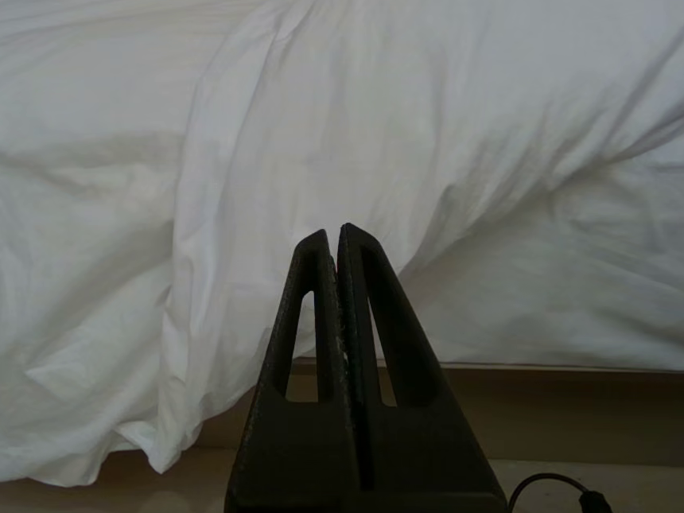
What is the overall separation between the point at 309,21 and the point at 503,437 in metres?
0.620

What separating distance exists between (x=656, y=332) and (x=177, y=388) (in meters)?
0.436

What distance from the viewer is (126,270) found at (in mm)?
425

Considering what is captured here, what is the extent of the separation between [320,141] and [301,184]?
0.122 feet

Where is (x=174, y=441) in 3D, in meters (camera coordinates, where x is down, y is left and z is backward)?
(0.155, 0.141, -0.419)

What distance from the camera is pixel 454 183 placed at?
14.98 inches

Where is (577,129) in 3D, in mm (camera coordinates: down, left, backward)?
(-91, -168, -392)

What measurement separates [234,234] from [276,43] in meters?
0.186

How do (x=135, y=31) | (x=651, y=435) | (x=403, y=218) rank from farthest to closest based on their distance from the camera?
(x=651, y=435), (x=135, y=31), (x=403, y=218)

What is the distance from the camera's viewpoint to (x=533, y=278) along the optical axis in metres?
0.478

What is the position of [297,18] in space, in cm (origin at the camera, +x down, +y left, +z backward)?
(-22.1, 4.3, -48.3)

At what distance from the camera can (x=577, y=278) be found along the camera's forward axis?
48.0cm

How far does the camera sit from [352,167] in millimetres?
388

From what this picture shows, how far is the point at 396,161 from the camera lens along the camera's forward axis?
0.386m

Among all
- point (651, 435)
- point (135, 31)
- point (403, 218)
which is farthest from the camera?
point (651, 435)

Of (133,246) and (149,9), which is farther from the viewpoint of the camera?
(149,9)

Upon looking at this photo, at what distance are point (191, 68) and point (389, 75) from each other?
17.9 centimetres

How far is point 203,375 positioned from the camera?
15.06 inches

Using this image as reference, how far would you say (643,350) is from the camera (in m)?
0.520

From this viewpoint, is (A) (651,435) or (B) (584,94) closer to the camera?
(B) (584,94)

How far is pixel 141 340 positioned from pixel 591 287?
15.86 inches

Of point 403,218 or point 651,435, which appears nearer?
point 403,218

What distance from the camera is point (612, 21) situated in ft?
1.357
